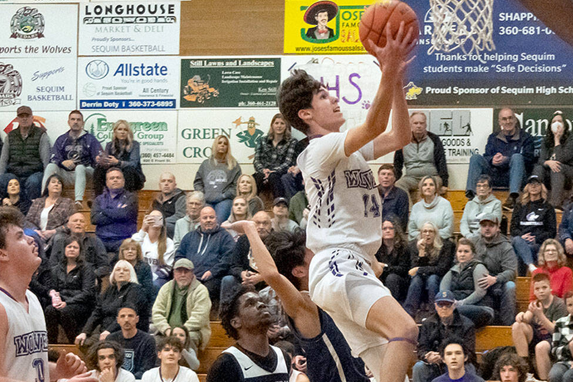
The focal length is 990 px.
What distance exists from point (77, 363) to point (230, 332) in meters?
1.04

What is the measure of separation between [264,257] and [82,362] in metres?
0.98

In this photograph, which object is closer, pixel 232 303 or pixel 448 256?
pixel 232 303

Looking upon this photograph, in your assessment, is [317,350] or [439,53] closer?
[317,350]

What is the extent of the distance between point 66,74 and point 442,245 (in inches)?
279

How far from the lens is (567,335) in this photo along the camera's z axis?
32.4 feet

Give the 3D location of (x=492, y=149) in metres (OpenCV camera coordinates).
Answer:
(2.82, -0.57, 13.58)

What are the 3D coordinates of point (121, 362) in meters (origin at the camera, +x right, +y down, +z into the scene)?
(-1.58, 1.64, 9.42)

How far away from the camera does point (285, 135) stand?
13.3 metres

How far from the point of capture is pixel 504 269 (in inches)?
439

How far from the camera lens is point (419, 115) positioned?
1343cm

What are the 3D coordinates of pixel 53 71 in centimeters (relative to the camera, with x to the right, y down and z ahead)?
(-365, -188, 1539)

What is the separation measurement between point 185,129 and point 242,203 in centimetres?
336

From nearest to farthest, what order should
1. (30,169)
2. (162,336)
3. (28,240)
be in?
(28,240) → (162,336) → (30,169)

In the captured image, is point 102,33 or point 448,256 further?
point 102,33

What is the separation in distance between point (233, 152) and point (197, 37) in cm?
199

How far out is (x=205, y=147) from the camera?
1494 centimetres

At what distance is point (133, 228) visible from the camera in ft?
42.7

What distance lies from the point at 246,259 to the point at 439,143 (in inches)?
139

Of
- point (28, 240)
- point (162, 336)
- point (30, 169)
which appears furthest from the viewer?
point (30, 169)

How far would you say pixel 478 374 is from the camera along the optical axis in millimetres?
10097

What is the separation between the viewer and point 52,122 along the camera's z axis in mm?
15222

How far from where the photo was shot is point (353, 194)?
482cm
